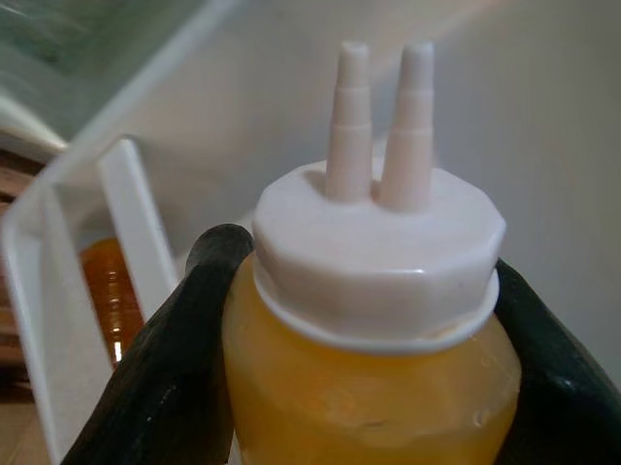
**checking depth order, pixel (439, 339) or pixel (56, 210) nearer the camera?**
pixel (439, 339)

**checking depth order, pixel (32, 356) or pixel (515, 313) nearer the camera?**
pixel (515, 313)

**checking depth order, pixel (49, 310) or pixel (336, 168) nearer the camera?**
pixel (336, 168)

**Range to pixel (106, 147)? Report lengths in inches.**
6.8 inches

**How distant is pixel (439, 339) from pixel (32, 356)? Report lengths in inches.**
7.6 inches

